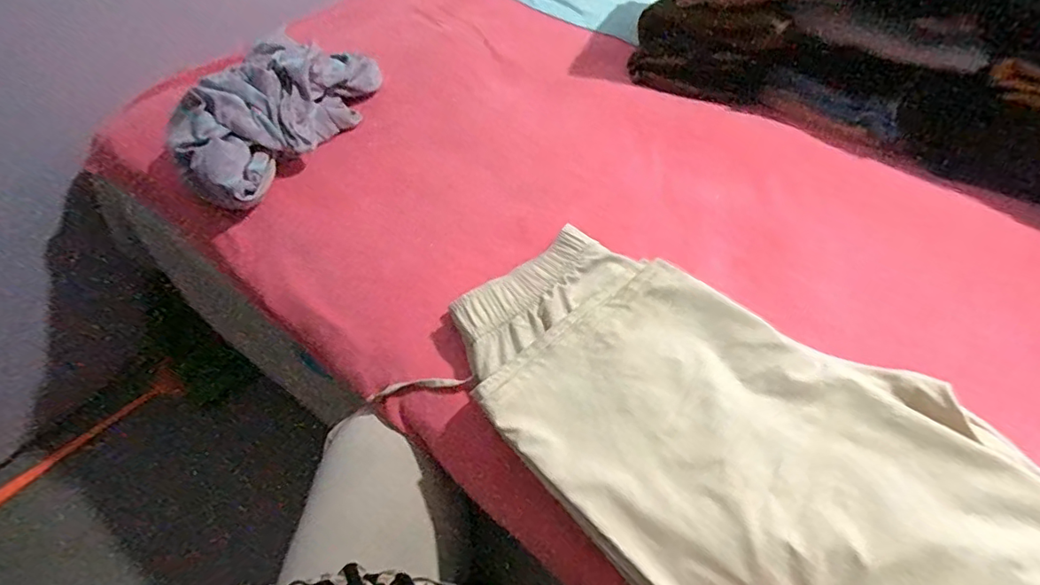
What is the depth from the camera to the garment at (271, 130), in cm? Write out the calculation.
Opposite edges: (193, 191), (364, 55)
Actual span across the view ≈ 29.2 cm
Span in the image = √((364 − 193)² + (191 − 55)²) = 218 px
Focal length ≈ 560 px
Distance from the camera = focal length × actual span ÷ span in the image = 560 × 29.2 ÷ 218 = 75.0 cm
